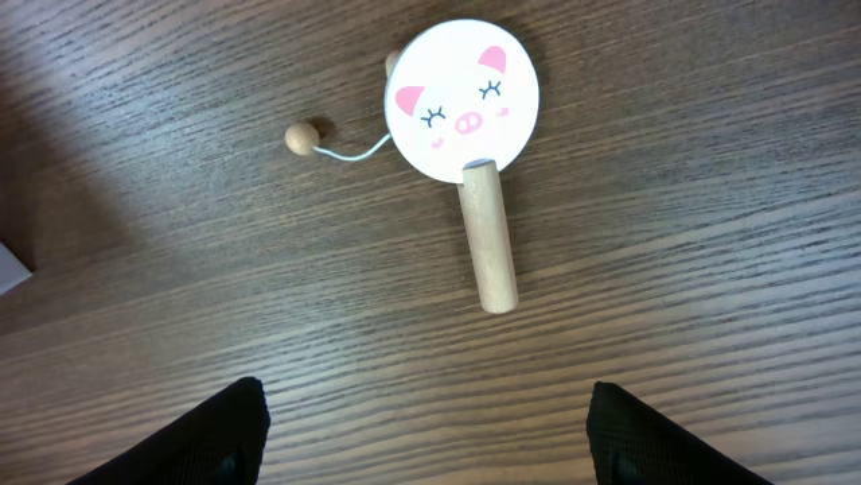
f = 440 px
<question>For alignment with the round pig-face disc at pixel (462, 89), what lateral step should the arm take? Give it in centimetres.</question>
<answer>1.1 centimetres right</answer>
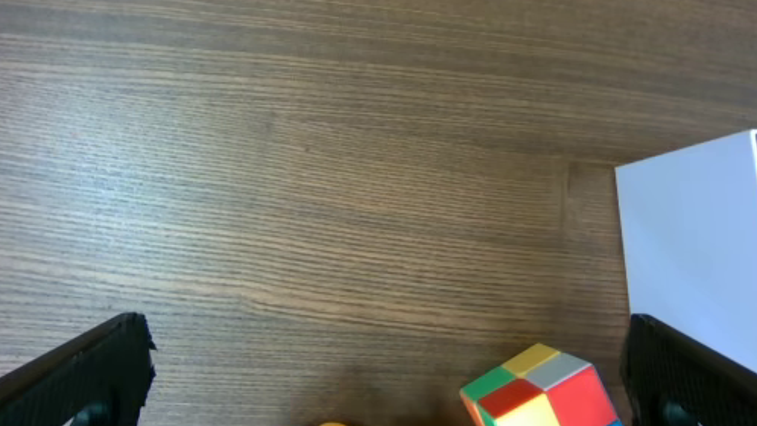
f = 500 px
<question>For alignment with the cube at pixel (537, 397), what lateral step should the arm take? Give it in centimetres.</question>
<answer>6.2 centimetres right</answer>
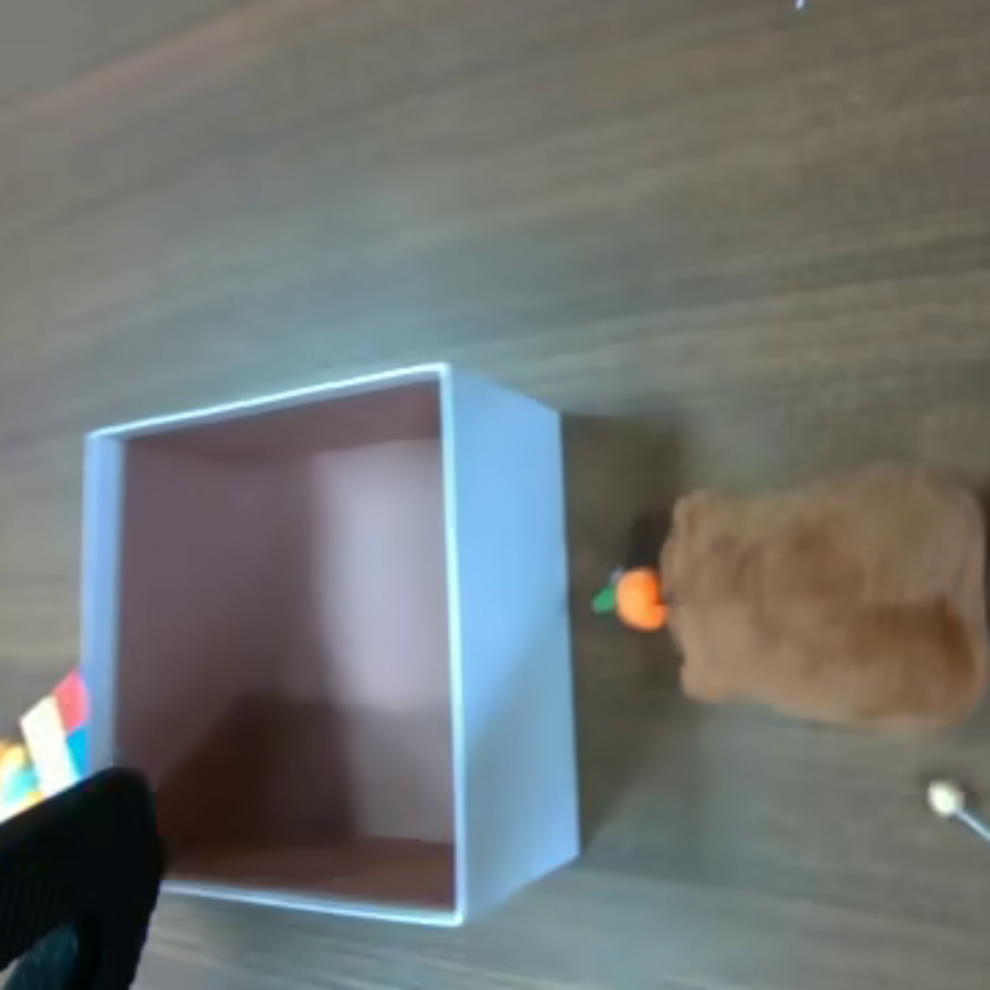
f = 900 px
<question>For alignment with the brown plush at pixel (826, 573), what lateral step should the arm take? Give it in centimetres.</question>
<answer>7.1 centimetres right</answer>
